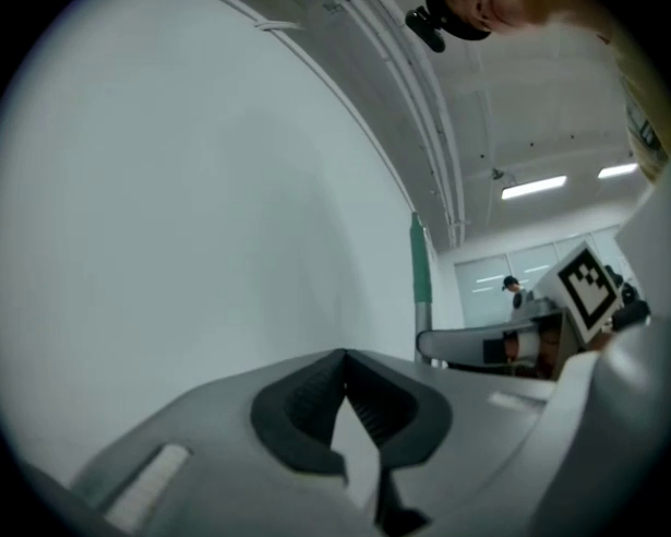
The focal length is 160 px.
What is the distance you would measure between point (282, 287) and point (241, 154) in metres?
0.194

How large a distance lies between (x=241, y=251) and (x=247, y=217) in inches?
1.74

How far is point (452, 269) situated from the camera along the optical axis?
2897mm

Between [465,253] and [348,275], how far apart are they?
3.661 meters

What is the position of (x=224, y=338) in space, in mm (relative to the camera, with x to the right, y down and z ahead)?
(-108, 68, 135)

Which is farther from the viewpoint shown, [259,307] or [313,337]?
[313,337]

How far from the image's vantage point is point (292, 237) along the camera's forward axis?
0.773ft

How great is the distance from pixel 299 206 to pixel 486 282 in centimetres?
373.7

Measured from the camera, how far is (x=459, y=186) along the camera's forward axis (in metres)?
1.692

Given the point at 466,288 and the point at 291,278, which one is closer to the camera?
the point at 291,278

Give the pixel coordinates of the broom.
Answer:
[419,264]

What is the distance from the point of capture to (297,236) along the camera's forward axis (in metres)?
0.243

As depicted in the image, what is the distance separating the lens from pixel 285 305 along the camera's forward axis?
0.202 m

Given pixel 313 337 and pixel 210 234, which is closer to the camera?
pixel 210 234

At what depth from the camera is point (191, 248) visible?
0.419ft

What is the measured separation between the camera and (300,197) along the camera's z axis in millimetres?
264

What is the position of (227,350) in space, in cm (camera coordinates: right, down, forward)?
(-10.6, 8.1, 13.4)

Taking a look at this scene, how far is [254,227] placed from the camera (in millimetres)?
189
